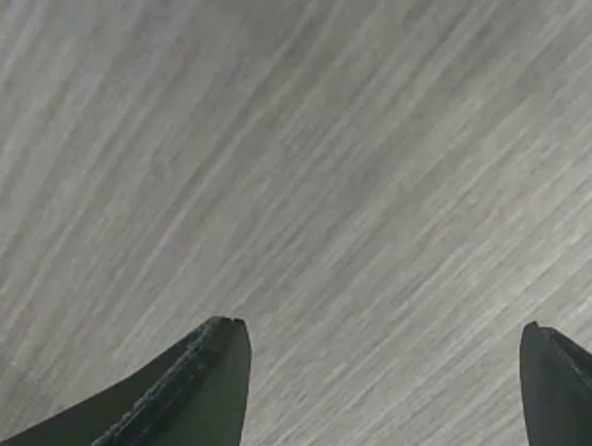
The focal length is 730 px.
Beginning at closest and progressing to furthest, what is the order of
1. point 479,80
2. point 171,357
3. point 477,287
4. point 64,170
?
point 171,357
point 479,80
point 477,287
point 64,170

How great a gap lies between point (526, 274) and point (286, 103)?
3.36 inches

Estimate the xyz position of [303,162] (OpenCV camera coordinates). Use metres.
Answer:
(0.003, -0.018, 0.216)

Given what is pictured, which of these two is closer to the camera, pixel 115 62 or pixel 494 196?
pixel 494 196

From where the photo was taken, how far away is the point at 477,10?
18.2 cm

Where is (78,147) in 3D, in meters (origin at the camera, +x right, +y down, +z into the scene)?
(-0.067, -0.023, 0.240)

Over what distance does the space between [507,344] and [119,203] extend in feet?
0.431

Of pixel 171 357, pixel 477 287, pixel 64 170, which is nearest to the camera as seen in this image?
pixel 171 357

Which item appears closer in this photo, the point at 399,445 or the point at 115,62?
the point at 115,62

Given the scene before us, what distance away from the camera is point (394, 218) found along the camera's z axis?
0.704 ft

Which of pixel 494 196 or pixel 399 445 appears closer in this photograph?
pixel 494 196

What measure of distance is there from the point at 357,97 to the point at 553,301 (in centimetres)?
8.3

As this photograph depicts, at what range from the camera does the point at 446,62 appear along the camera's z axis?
19.0 centimetres

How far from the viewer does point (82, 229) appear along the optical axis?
25.4cm

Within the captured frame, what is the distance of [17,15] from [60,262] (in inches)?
3.25

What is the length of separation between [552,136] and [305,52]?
7.1 centimetres

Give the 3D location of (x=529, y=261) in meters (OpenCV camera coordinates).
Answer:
(0.068, 0.011, 0.206)

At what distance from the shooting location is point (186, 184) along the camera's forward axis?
0.233m

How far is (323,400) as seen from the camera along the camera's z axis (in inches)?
9.93

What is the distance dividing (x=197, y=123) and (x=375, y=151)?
5.4 cm

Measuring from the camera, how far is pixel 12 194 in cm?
25.7

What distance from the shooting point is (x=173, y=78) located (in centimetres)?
21.9

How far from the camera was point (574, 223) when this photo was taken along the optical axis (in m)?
0.197
